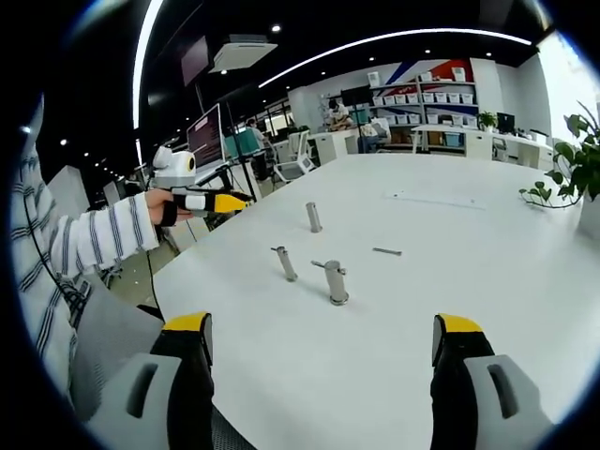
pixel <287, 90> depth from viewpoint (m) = 5.06
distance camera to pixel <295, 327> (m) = 0.24
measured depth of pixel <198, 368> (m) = 0.08
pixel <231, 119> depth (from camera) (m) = 1.60
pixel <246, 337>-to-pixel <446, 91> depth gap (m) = 2.84
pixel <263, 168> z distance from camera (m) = 4.13
